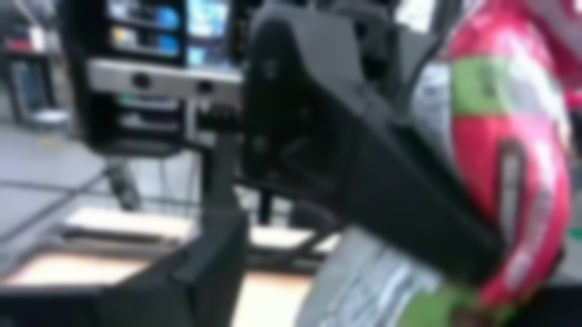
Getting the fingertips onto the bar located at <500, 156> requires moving 1.1 inches to the right, 1.5 inches up and 1.7 inches back.
